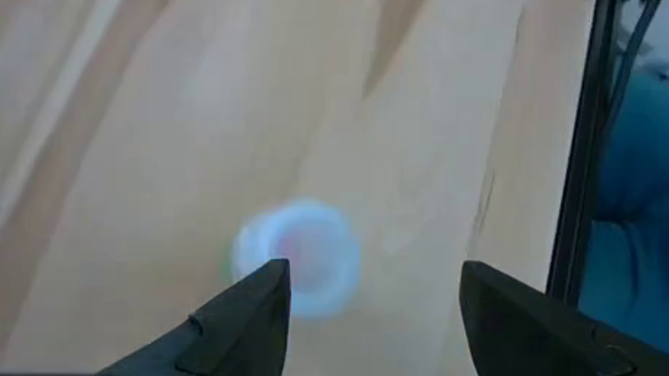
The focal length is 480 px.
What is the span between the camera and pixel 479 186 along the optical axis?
229 millimetres

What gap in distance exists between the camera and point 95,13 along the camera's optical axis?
17.6cm

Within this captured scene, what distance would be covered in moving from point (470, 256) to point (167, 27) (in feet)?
0.535

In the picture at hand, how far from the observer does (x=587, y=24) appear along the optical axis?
278 mm

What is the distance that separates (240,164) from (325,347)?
8.0 cm

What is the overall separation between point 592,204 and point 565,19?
0.352 feet

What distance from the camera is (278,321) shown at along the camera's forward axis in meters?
0.089

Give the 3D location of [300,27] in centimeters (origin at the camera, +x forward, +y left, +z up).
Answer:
(20.7, 1.4, 7.0)

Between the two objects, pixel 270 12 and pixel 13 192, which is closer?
pixel 13 192

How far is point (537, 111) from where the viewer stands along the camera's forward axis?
25.2 centimetres

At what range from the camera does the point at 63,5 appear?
172 millimetres

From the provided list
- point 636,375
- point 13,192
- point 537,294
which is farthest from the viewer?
point 13,192

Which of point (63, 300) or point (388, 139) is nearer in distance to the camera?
point (63, 300)

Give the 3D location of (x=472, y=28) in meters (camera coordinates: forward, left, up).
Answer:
(0.243, -0.071, 0.082)

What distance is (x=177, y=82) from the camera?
18.3cm

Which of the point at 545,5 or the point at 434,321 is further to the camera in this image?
the point at 545,5

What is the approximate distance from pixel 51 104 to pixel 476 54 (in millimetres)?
191

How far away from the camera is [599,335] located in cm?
6.9

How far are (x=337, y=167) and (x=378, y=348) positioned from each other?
78mm

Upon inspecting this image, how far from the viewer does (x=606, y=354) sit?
0.063 m

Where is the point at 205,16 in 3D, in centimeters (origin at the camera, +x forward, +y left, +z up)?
(19.1, 5.1, 6.8)

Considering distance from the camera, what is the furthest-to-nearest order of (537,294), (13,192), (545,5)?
(545,5), (13,192), (537,294)

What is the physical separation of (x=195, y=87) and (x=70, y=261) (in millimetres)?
77
